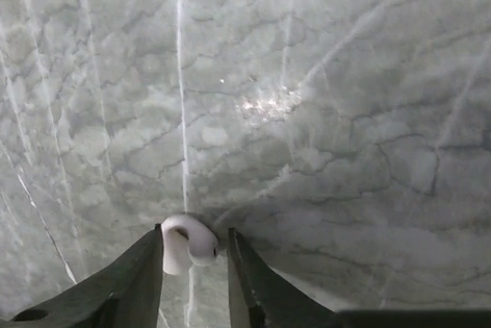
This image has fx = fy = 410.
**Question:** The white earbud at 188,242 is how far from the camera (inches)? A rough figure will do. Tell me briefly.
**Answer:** Somewhere near 6 in.

